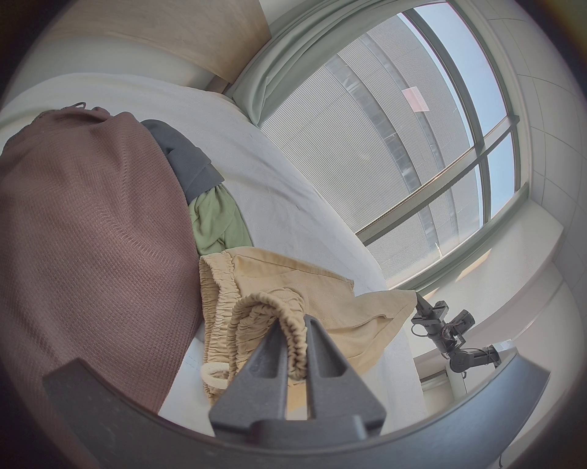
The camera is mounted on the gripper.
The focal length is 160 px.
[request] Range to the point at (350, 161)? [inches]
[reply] 42.7
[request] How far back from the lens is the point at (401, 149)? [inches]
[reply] 39.8
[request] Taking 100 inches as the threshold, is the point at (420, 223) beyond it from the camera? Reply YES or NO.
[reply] NO
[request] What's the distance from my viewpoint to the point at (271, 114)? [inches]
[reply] 33.3
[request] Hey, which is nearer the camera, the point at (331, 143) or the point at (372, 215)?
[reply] point at (331, 143)
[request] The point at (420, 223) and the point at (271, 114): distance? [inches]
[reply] 62.5
